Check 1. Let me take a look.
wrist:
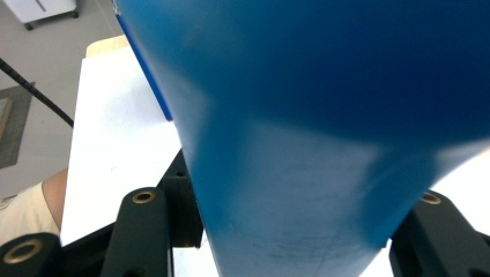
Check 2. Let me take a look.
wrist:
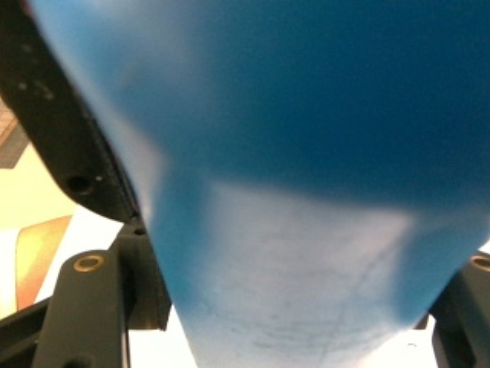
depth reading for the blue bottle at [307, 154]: 4.1 centimetres.
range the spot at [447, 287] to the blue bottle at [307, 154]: 5.6 centimetres.
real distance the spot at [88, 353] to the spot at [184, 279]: 2.1 centimetres.
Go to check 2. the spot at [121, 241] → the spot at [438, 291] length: 7.3 centimetres.
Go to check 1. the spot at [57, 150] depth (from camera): 126.6 centimetres.
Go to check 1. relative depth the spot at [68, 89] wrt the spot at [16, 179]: 34.1 centimetres.
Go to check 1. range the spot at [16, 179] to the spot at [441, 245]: 159.5 centimetres.
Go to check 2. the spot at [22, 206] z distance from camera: 119.2 centimetres.
